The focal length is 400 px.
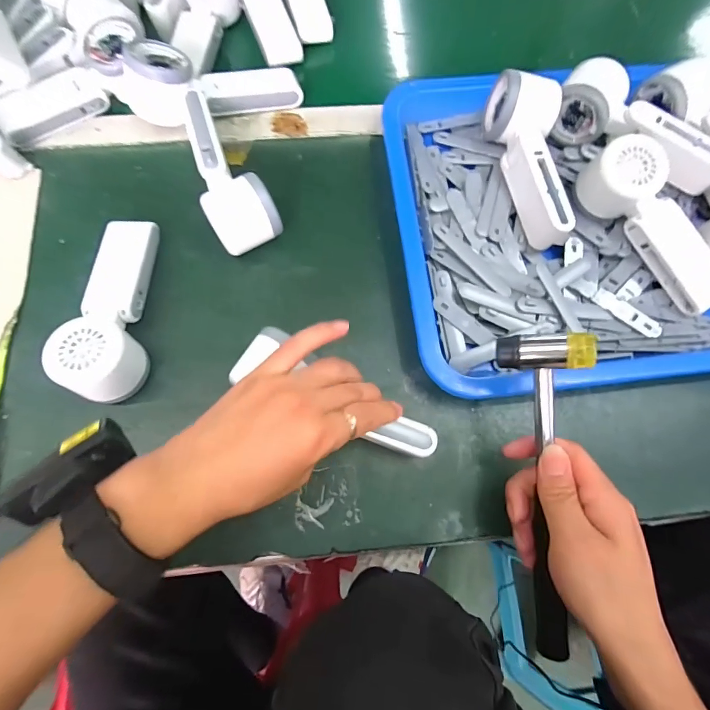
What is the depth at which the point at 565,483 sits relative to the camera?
10.33 inches

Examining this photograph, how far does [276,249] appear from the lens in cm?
38.9

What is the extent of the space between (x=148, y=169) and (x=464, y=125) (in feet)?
1.09

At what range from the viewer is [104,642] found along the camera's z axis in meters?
0.41

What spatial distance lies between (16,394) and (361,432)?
1.029ft

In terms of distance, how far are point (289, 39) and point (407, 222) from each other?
0.28 m

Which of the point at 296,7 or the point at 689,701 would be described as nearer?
the point at 689,701

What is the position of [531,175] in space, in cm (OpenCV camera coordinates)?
(15.9, -16.1, 36.0)

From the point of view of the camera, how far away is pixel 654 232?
1.154 ft

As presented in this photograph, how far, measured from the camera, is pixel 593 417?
1.161ft

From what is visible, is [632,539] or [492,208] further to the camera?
[492,208]

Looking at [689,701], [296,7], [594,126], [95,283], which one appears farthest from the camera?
[296,7]

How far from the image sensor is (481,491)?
33.1 cm

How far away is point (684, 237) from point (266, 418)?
1.270ft

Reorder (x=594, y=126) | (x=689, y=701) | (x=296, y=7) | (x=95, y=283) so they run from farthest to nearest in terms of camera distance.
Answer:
(x=296, y=7) > (x=594, y=126) > (x=95, y=283) > (x=689, y=701)

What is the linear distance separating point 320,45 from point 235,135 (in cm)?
17.3

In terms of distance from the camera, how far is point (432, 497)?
1.078 ft

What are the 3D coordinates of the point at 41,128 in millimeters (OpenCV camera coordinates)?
(-320, -231, 408)

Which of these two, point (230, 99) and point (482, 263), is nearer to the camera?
point (482, 263)

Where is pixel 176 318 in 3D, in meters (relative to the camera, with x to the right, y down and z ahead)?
(-0.163, -0.033, 0.366)

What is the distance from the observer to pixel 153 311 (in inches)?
14.28

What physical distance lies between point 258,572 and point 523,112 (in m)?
0.93

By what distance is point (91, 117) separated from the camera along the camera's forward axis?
41.8cm
